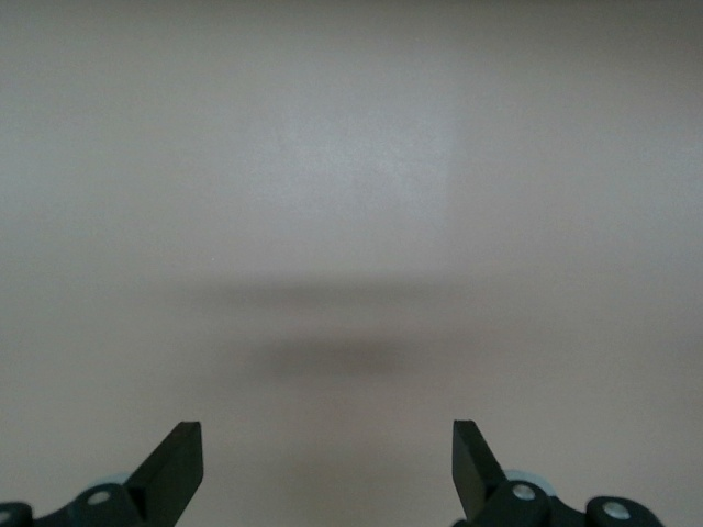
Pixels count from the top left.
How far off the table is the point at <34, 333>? ~0.0 inches.
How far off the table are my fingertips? ~13.6 inches.
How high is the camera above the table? ~19.7 inches.
